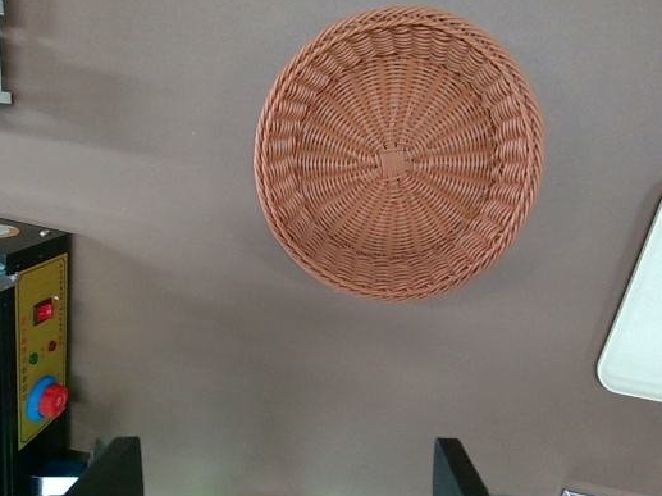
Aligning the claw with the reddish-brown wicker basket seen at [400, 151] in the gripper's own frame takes 9.2 cm to the right and 13.3 cm up.
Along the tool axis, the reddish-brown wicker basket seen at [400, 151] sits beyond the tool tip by 40.5 cm.
